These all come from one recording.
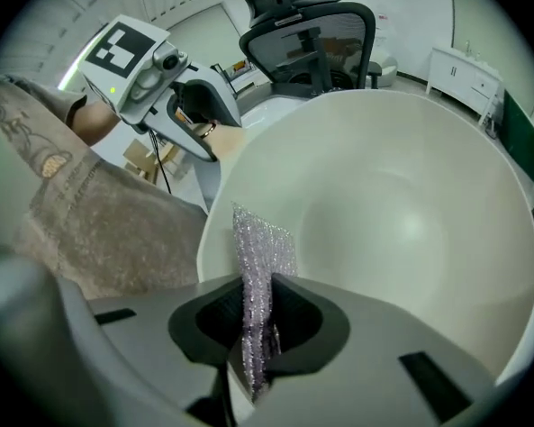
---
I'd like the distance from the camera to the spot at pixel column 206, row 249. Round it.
4 in
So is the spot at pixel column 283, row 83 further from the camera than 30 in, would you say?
Nope
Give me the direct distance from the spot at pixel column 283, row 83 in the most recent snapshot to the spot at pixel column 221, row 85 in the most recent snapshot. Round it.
21 in
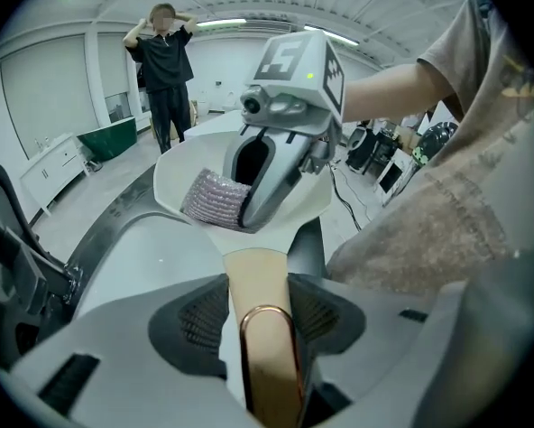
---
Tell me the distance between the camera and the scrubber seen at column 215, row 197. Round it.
4 in
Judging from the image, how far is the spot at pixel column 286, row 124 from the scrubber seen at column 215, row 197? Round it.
4 in
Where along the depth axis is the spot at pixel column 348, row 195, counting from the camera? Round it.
70 in
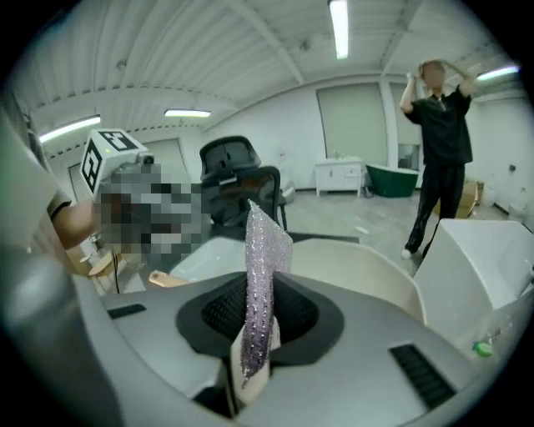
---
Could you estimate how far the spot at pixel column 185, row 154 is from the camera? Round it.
140 in
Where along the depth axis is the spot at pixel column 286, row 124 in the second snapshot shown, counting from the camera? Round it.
4 in
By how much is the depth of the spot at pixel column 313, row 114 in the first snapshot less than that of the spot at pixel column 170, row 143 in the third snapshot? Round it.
118 in
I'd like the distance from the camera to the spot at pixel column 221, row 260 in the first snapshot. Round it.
4 in
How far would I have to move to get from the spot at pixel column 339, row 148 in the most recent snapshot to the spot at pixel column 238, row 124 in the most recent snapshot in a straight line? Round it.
113 in
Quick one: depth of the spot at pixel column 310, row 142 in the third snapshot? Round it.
109 in
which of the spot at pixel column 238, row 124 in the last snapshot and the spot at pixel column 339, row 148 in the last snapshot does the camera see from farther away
The spot at pixel column 238, row 124 in the last snapshot
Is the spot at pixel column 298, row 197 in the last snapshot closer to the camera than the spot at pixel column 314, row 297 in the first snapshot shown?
Nope
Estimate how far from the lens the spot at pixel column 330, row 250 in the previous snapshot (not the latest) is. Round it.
47 in
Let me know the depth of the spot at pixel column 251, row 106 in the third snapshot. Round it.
114 in
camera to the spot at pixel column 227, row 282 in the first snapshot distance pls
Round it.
3 in
